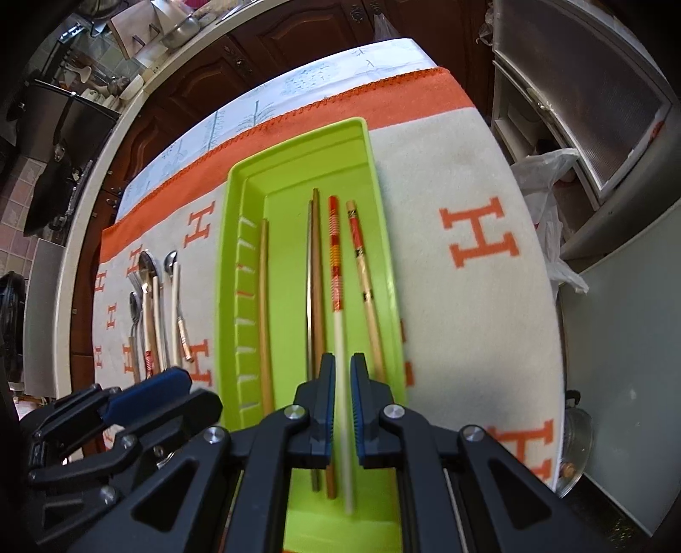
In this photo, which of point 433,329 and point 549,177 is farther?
point 549,177

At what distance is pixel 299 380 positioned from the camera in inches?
6.62

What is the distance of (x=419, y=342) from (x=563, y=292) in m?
0.684

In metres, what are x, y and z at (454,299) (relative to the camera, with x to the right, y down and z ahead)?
(0.068, 0.004, 0.146)

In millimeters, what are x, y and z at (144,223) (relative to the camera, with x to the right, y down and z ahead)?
(-299, -106, 303)

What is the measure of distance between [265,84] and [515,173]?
564 millimetres

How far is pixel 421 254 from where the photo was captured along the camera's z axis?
0.524 ft

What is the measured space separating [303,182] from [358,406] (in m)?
0.178

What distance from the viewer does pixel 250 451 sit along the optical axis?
62 mm

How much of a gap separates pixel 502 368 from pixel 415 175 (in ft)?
0.468

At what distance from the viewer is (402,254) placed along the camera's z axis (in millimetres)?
164

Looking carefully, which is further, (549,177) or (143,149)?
(143,149)

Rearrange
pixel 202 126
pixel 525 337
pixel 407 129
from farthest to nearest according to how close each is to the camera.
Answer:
pixel 202 126, pixel 407 129, pixel 525 337

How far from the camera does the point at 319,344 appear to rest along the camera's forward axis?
16.6 cm

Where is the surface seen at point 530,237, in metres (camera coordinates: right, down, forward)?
(0.119, -0.035, 0.129)

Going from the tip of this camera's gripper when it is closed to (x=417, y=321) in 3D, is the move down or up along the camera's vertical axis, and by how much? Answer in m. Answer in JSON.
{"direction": "up", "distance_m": 0.019}

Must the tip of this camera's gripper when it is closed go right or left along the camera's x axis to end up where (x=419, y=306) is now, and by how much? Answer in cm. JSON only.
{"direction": "right", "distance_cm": 4.6}

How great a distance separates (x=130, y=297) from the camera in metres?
0.266

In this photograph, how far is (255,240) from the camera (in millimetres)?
194

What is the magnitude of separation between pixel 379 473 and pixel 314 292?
0.423 feet

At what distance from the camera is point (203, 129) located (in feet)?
1.034

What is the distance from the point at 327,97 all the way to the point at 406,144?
0.428 ft

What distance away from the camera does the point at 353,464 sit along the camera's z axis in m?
0.143

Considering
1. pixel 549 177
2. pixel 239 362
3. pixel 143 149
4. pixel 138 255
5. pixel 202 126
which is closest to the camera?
pixel 239 362

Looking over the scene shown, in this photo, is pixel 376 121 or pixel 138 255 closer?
pixel 376 121

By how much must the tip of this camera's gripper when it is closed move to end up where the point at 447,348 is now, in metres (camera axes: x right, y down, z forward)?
(0.062, -0.004, 0.013)

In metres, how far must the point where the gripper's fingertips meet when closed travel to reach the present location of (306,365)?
0.045
